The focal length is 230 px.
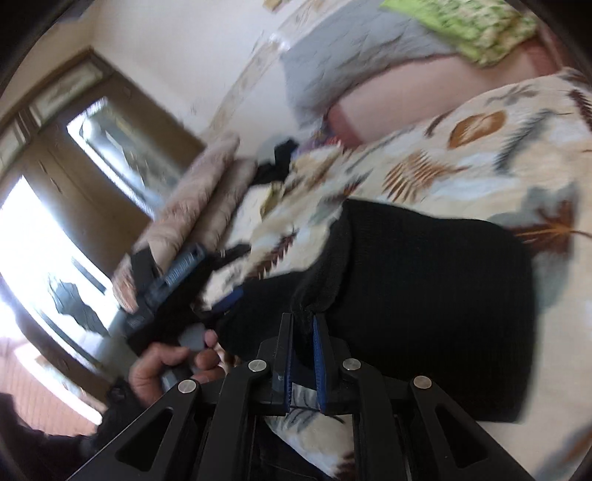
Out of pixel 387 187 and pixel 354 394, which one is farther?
pixel 387 187

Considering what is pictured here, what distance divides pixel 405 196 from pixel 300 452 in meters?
0.347

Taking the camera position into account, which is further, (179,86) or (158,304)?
(179,86)

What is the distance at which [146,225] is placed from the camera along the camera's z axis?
1034mm

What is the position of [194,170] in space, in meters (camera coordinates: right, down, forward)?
(-0.370, -0.326, 0.715)

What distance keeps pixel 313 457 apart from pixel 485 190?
0.334 metres

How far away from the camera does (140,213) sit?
3.322ft

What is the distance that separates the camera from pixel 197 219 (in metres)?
0.633

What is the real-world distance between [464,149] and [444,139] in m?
0.073

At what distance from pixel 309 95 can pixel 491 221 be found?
0.664 meters

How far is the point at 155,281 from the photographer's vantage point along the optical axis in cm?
20.0

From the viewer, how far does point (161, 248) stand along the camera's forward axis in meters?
0.492

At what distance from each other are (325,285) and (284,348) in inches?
2.17

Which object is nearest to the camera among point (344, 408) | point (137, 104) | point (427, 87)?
point (344, 408)

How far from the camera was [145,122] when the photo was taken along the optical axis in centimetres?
102.1

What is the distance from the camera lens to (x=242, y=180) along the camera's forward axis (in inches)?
30.41

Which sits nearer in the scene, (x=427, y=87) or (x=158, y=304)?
(x=158, y=304)

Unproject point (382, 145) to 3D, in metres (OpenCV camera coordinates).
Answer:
(0.213, -0.292, 0.491)

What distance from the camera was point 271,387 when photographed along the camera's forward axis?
7.2 centimetres

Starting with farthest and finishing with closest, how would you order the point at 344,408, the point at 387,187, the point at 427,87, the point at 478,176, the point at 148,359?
the point at 427,87 > the point at 387,187 > the point at 478,176 > the point at 148,359 > the point at 344,408

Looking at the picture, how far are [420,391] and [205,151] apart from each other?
3.280 ft

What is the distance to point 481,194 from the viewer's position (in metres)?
0.191

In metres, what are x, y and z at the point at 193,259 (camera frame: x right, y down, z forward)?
(-0.095, -0.002, 0.194)
